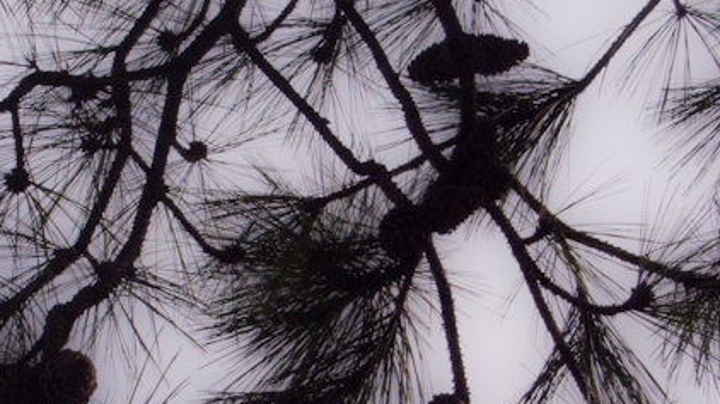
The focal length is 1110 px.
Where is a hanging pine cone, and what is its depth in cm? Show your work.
Pixel: (466, 58)
Endpoints: (406, 69), (529, 46)
Size in the image = √((529 - 406)² + (69 - 46)²) = 125 px
Actual size ≈ 8.5 cm
Depth = focal length × actual size / size in the image = 1110 × 8.5 / 125 = 75.5 cm
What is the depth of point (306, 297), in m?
0.756
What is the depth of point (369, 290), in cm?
76.6
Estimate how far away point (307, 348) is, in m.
0.766
